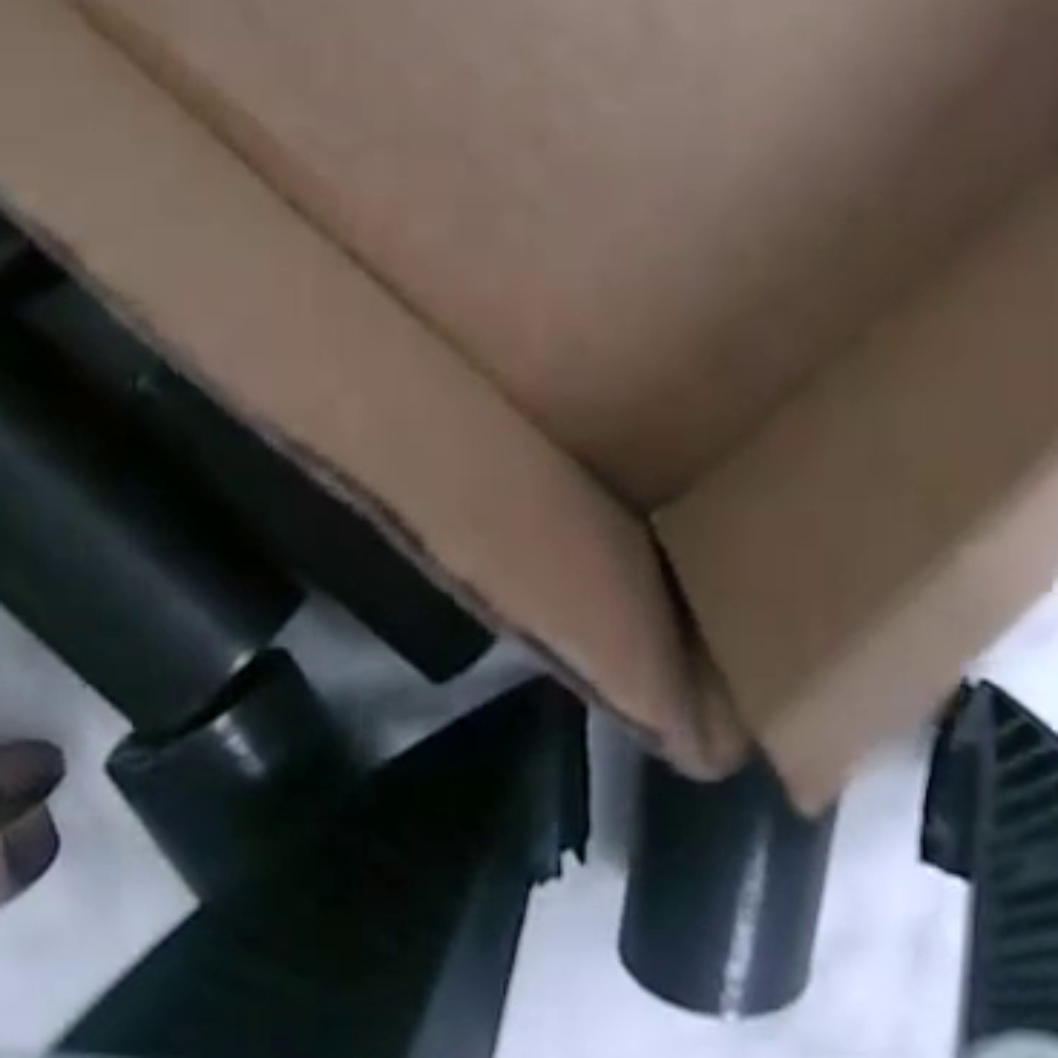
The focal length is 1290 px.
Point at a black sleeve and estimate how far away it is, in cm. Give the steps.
Pixel: (723, 892)
Endpoints: (632, 874), (820, 897)
Span in the image = sqrt((820 - 632)^2 + (897 - 874)^2) = 189 px
True span ≈ 1.7 cm
Distance from the camera = focal length * true span / span in the image = 1290 * 1.7 / 189 = 11.6 cm
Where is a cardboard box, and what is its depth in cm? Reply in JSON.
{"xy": [668, 245], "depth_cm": 11.7}
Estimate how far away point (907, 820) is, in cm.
13.7
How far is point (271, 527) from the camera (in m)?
0.110
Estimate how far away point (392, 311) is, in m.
0.112
